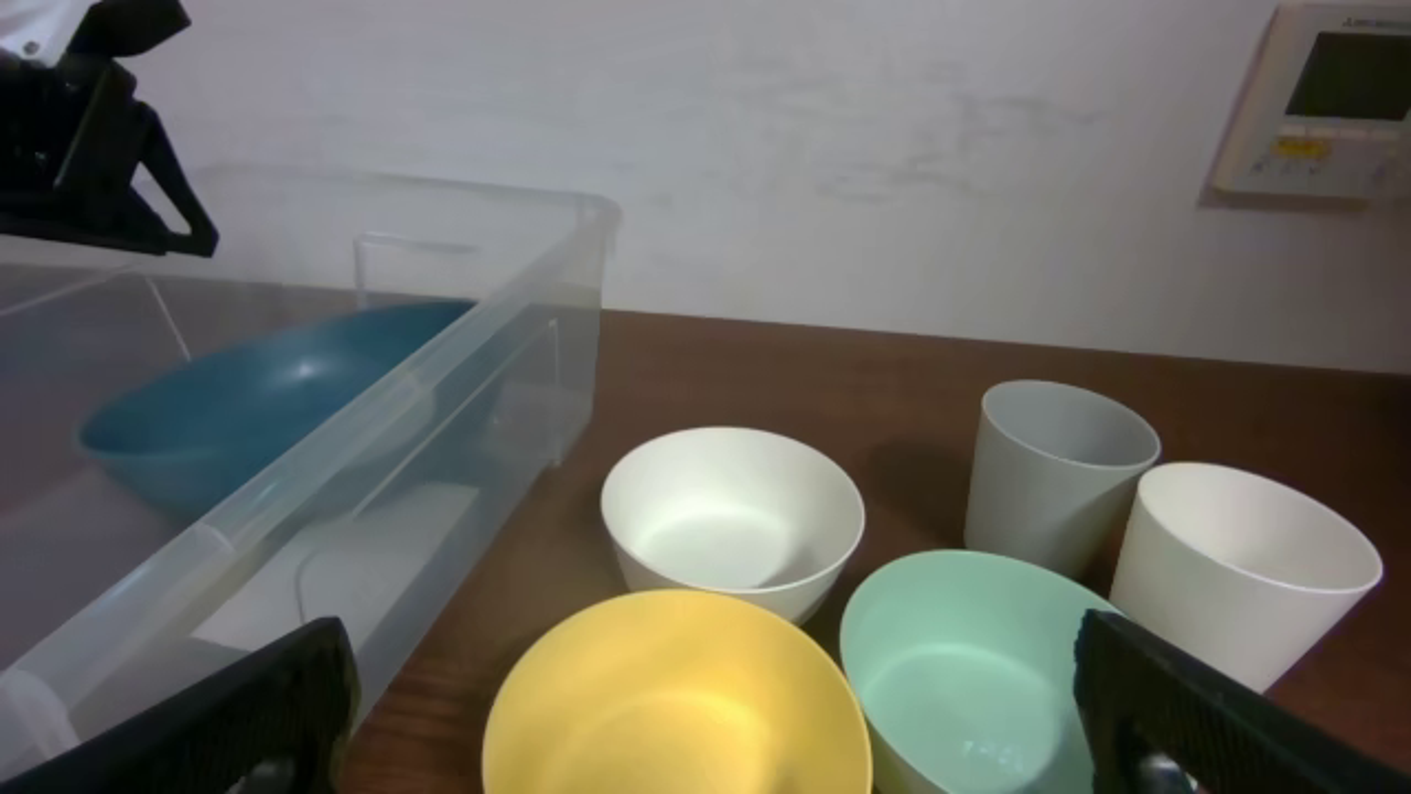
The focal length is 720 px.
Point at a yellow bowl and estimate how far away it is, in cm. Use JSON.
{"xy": [673, 695], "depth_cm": 27.9}
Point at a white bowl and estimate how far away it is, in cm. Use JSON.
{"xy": [733, 506], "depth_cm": 38.0}
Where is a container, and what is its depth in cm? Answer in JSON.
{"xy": [356, 263], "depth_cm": 46.0}
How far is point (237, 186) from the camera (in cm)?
44.7
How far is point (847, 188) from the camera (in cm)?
56.0
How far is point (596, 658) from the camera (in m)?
0.26
